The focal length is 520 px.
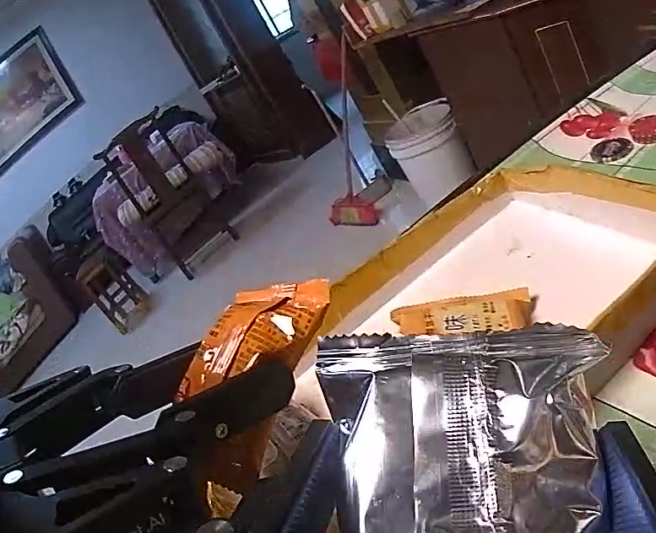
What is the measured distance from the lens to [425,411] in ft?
0.331

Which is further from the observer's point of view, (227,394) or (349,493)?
(227,394)

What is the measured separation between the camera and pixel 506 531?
82mm

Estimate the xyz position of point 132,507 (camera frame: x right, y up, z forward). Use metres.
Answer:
(-0.051, -0.056, 0.112)

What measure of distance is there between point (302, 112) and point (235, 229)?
1.071 m

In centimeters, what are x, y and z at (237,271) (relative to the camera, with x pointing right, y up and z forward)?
(-50.0, -2.6, 283.9)

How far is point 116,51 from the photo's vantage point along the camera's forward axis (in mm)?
4509

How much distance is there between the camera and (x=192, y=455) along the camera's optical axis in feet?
0.469

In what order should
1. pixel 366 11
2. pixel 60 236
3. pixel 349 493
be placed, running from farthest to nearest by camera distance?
1. pixel 60 236
2. pixel 366 11
3. pixel 349 493

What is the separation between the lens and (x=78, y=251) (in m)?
4.312

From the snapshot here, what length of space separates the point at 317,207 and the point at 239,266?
54.7 centimetres

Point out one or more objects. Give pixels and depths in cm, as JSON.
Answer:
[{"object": "silver foil snack bag", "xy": [479, 475], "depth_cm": 8.9}]

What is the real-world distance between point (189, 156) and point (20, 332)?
2.290 meters

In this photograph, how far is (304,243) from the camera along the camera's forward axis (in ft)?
8.590

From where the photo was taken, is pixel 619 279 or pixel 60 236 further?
pixel 60 236

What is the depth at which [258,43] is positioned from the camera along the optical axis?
11.837 ft

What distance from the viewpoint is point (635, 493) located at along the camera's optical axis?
73mm

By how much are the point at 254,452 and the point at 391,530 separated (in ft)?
0.347
